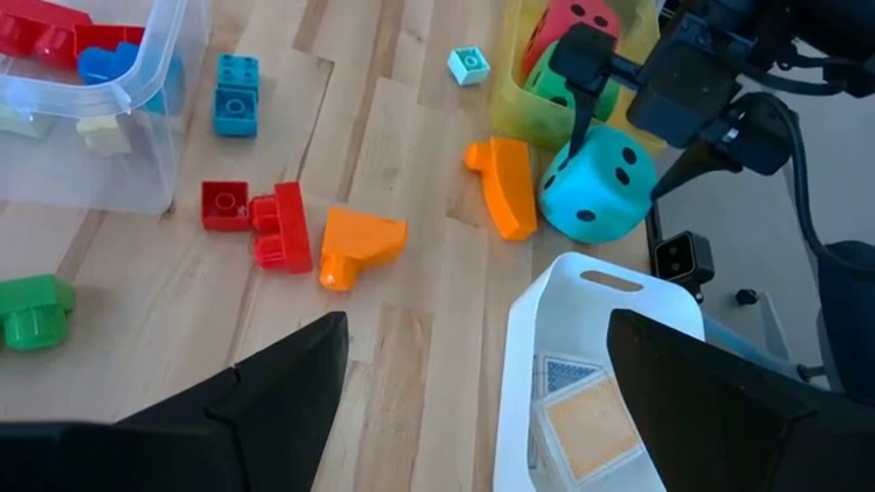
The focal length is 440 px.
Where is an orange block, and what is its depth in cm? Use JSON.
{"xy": [358, 246], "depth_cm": 33.5}
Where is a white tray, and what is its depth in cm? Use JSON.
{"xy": [600, 369], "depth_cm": 36.4}
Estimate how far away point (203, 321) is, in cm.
30.7
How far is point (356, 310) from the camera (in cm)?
34.5
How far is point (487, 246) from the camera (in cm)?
40.9
